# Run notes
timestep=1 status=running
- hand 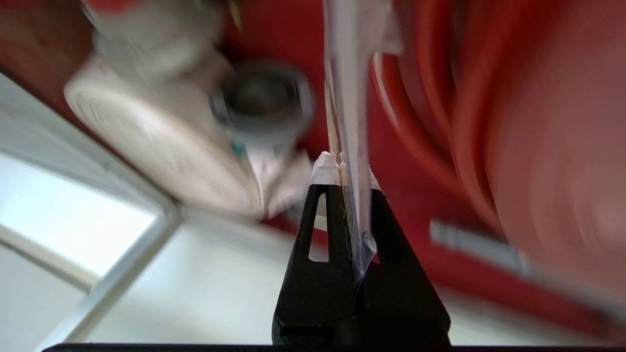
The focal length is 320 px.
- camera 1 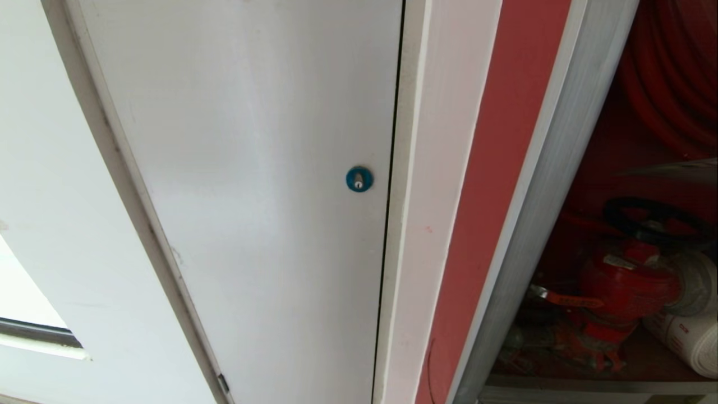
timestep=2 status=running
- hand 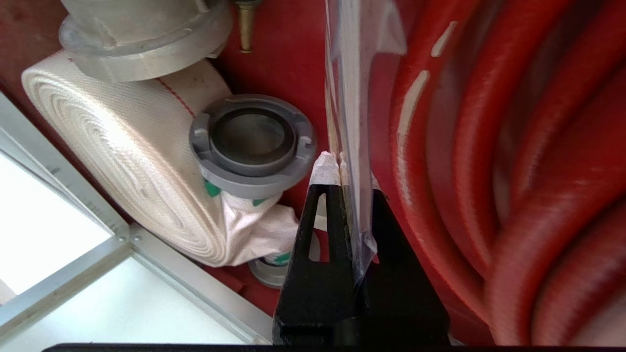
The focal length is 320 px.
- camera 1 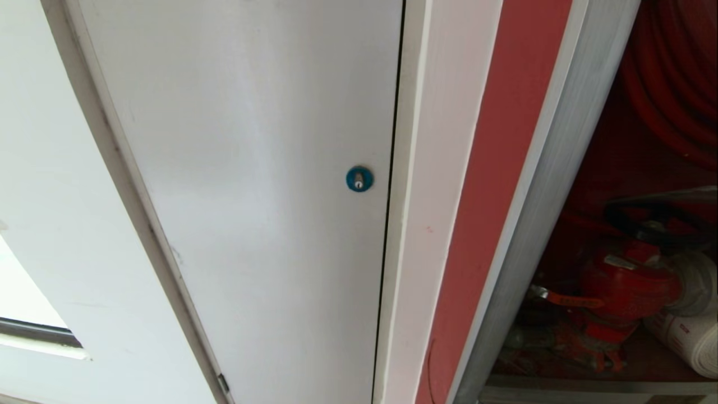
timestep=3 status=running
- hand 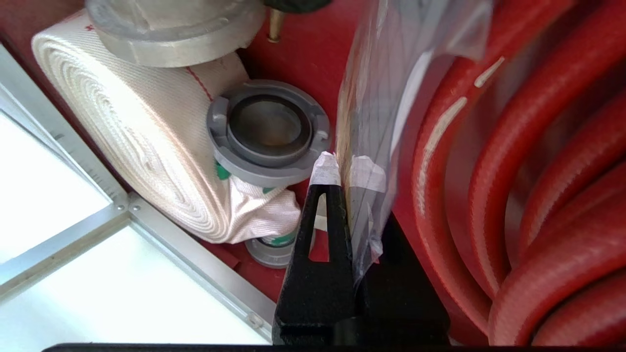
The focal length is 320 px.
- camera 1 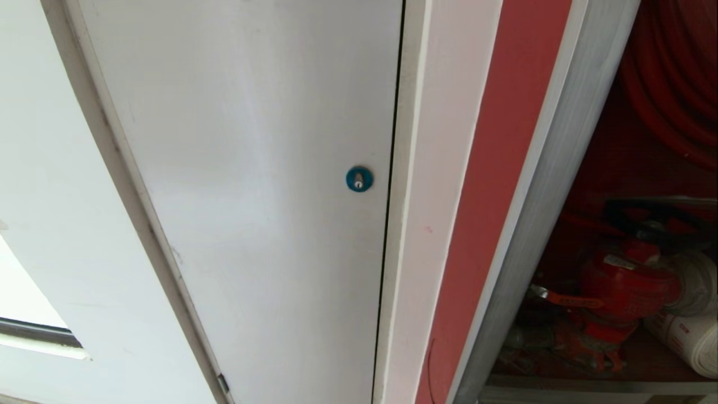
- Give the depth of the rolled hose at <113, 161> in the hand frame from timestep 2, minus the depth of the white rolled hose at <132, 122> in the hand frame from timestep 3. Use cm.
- 5.1 cm.
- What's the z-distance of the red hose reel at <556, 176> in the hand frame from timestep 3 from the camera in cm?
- 13.7 cm.
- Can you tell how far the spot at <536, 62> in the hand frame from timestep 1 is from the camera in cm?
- 12.0 cm.
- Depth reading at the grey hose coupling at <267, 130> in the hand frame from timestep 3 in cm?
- 28.2 cm.
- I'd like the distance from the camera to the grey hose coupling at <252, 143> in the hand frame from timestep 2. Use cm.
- 28.5 cm.
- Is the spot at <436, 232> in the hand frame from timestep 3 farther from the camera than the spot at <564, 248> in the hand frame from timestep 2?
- Yes.
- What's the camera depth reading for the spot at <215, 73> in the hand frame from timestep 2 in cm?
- 29.9 cm.
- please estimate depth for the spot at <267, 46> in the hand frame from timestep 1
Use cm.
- 33.1 cm.
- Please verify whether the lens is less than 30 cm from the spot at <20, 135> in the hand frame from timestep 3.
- No.
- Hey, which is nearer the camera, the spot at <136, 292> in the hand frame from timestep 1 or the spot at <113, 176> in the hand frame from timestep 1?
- The spot at <113, 176> in the hand frame from timestep 1.
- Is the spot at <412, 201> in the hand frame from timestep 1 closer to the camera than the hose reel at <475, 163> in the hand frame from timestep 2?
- No.
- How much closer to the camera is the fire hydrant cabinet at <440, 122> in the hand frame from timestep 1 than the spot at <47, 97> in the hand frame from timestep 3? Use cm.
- 7.9 cm.
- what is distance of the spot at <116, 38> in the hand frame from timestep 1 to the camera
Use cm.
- 21.9 cm.
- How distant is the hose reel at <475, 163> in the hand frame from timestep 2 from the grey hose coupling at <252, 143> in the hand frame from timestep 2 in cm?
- 18.6 cm.
